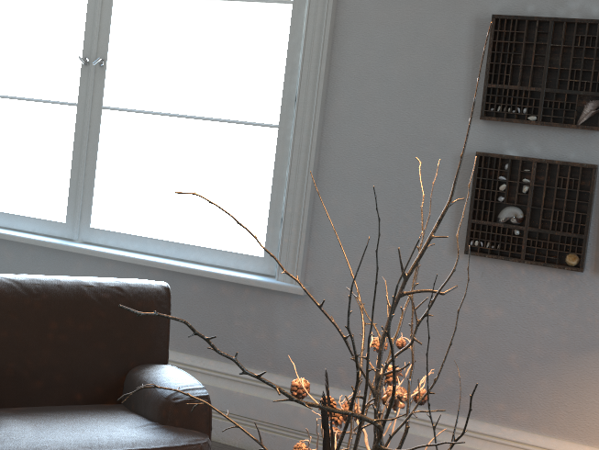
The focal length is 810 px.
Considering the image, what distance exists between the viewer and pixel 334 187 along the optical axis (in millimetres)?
3532

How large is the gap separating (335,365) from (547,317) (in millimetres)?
940

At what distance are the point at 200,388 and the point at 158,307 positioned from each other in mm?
509

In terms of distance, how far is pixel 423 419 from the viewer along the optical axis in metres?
3.37

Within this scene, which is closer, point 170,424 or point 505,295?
point 170,424

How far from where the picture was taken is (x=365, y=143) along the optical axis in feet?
11.4

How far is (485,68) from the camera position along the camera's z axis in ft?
10.6

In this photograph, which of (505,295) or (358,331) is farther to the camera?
(358,331)

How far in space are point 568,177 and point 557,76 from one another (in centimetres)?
39

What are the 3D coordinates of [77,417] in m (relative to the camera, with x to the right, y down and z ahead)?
(-0.72, 0.62, 2.71)

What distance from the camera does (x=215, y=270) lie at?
3.74 m

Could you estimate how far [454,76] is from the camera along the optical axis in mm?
3297

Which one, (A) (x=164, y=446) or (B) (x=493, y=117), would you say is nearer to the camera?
(A) (x=164, y=446)

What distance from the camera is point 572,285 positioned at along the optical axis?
3128mm

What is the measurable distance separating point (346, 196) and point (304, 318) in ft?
1.89

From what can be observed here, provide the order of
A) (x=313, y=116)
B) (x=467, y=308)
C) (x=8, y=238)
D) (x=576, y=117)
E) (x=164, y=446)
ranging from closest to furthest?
(x=164, y=446), (x=576, y=117), (x=467, y=308), (x=313, y=116), (x=8, y=238)

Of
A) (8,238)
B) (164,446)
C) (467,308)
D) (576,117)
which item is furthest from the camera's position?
(8,238)

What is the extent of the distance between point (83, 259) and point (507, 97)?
2214 millimetres

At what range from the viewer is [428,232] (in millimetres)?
3363

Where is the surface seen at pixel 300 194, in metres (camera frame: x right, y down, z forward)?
(0.01, -0.14, 3.58)

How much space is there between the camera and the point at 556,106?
10.2 feet

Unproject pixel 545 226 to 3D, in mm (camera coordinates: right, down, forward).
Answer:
(968, 6, 3152)

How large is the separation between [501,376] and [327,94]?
4.59ft
